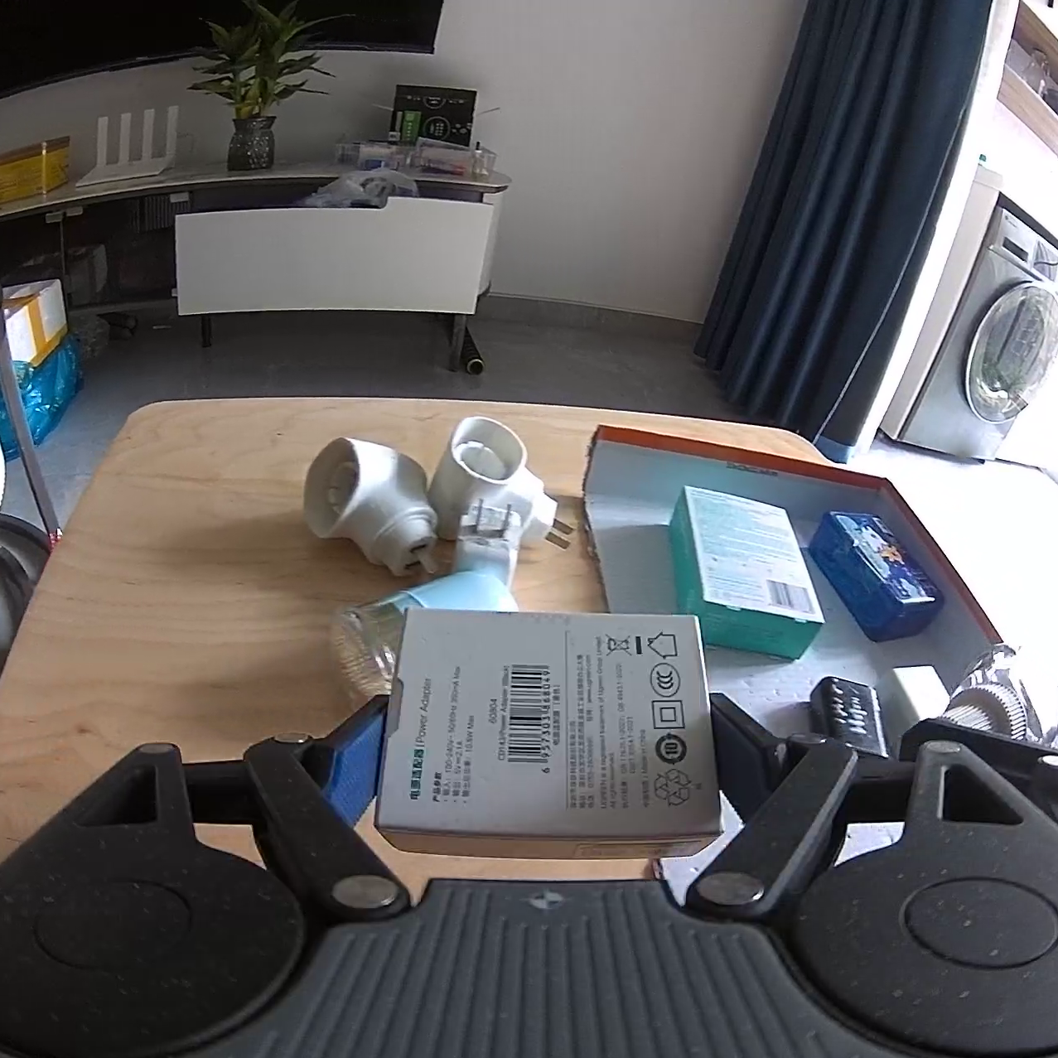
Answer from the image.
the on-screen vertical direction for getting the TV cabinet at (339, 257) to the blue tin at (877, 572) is down
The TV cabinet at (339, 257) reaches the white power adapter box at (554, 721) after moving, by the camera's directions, 367 millimeters to the right, 571 millimeters down and 823 millimeters back.
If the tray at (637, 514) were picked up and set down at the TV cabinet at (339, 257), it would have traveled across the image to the left.
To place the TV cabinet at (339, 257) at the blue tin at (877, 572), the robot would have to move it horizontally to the right in the image.
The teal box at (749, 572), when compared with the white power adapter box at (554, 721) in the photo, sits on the right.
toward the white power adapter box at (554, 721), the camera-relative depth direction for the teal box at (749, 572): closer
